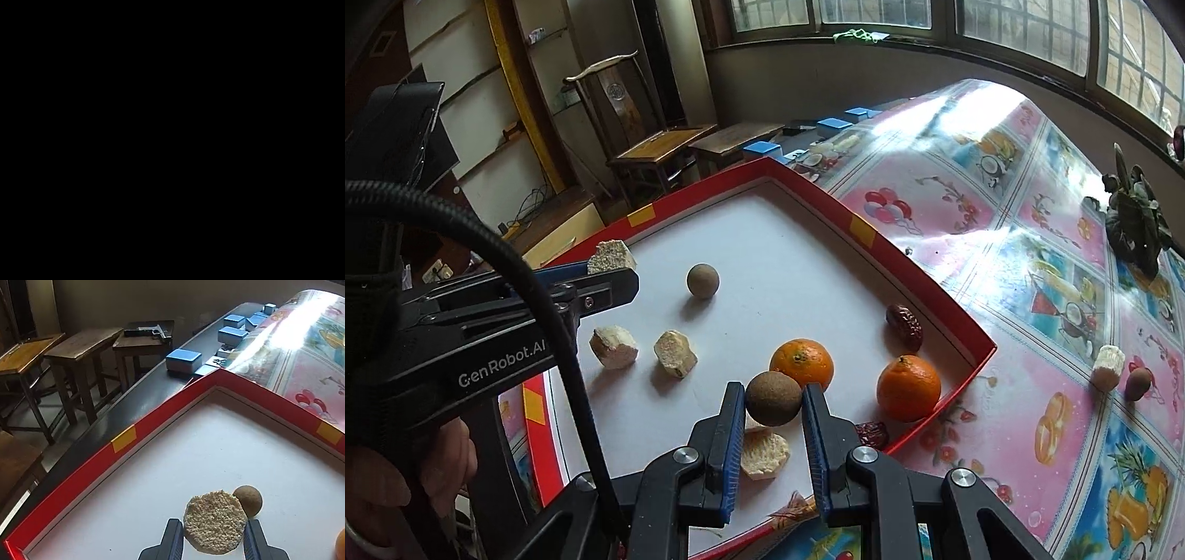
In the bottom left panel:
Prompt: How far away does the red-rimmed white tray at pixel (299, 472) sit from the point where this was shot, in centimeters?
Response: Depth: 20.5 centimeters.

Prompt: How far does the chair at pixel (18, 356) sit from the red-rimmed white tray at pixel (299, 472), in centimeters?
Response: Best guess: 141.4 centimeters.

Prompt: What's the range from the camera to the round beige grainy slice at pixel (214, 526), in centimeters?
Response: About 10.6 centimeters.

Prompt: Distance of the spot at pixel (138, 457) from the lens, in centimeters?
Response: Estimated at 21.9 centimeters.

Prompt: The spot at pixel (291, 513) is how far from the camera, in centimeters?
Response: Around 17.5 centimeters.

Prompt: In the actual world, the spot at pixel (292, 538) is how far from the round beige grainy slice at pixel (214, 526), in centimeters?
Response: Best guess: 9.5 centimeters.

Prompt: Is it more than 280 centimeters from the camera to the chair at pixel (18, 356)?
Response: no

